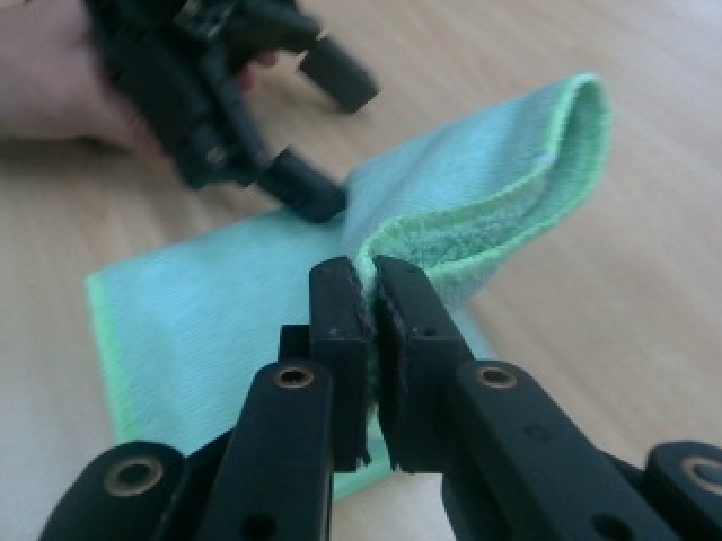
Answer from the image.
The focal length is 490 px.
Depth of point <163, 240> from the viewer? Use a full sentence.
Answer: The camera is separated from point <163, 240> by 22.6 cm.
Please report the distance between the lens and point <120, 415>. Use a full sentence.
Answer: Relative to the camera, point <120, 415> sits at a depth of 17.6 cm.
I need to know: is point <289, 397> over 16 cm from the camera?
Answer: no
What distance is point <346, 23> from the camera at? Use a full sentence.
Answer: Along the camera's viewing axis, point <346, 23> is 32.9 cm out.
